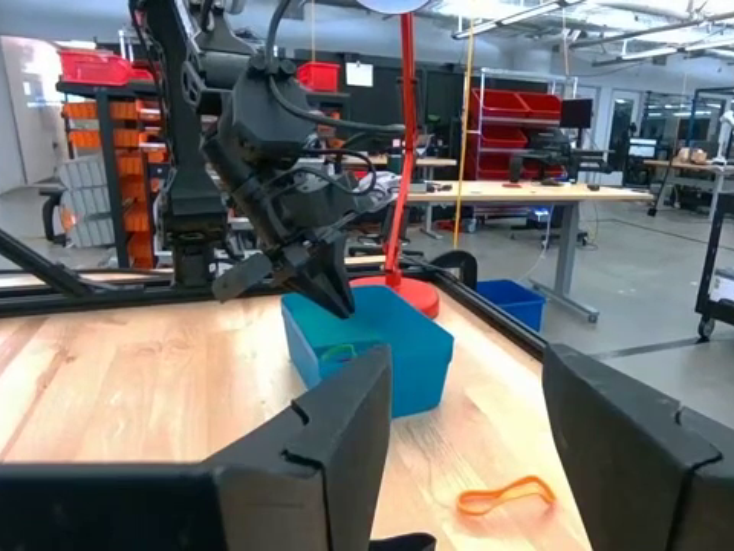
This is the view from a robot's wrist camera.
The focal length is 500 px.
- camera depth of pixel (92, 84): 226.0 centimeters
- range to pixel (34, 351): 57.7 centimeters
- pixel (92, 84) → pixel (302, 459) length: 262.7 centimeters
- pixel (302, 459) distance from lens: 6.0 centimeters
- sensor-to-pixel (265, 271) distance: 43.0 centimeters
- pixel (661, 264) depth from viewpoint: 380.0 centimeters
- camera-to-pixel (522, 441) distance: 40.4 centimeters
